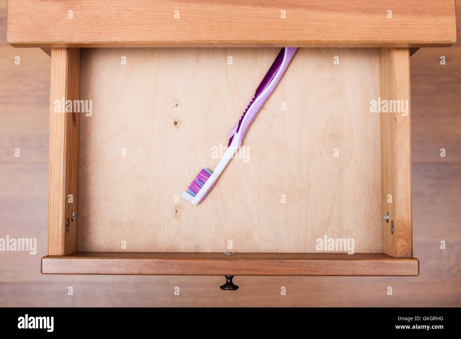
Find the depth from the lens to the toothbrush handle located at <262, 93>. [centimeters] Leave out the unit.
51.2
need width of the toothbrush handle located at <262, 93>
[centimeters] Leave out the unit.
1.1
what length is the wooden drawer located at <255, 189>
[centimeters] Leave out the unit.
30.7
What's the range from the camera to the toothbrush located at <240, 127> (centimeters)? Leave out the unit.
51.0
